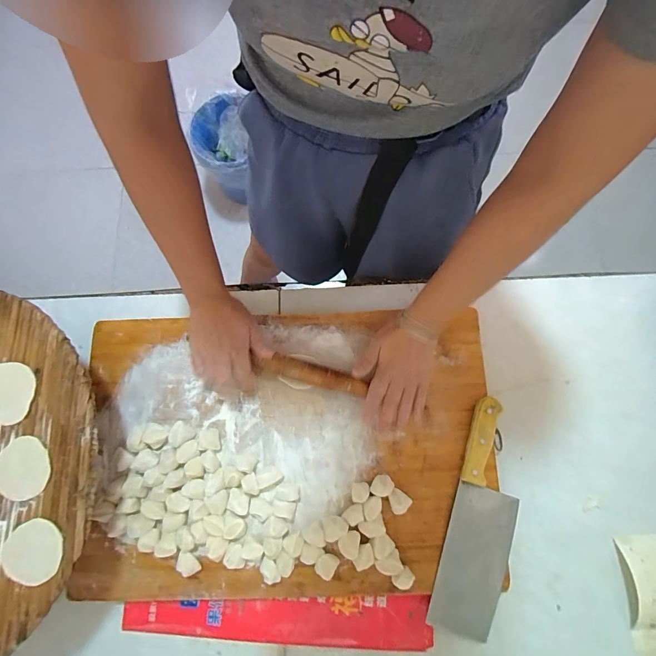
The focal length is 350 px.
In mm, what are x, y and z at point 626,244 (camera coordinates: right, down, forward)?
(1120, -312, 1321)

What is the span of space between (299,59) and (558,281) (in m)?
0.498

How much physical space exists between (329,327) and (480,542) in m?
0.340

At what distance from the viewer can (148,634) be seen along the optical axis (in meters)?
0.466

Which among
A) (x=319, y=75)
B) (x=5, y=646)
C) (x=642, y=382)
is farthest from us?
(x=642, y=382)

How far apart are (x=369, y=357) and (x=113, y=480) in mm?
387

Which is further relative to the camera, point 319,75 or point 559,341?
point 559,341

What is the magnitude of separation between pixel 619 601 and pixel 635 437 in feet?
0.685

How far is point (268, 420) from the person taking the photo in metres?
0.489

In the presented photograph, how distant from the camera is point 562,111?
282 mm

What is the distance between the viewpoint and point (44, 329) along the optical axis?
42.4 centimetres

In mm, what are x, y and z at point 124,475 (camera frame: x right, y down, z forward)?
(-281, 204, 486)

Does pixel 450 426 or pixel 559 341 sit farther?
pixel 559 341

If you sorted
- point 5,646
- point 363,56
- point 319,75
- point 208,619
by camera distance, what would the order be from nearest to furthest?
1. point 363,56
2. point 319,75
3. point 5,646
4. point 208,619

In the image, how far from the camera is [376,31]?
0.208m

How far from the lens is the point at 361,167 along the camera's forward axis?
0.392 metres

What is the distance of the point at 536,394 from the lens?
522mm

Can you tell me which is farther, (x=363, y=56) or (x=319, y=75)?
(x=319, y=75)

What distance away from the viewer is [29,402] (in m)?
0.406

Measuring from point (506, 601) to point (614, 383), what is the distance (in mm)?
340

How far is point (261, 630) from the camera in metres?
0.464

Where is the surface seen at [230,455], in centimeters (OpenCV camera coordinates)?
(-13.3, 17.5, 48.2)

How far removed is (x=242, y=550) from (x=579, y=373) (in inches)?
21.12
